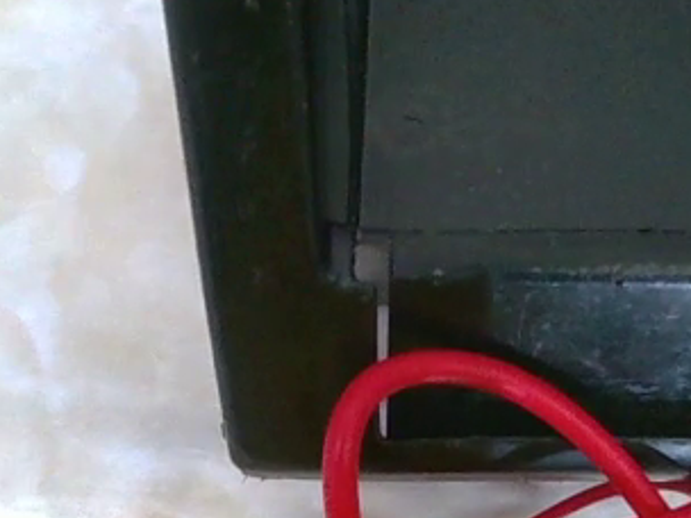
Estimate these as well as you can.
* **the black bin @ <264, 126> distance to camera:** 2.6 inches
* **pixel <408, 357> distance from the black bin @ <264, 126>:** 0.9 inches
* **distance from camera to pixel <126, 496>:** 4.6 inches
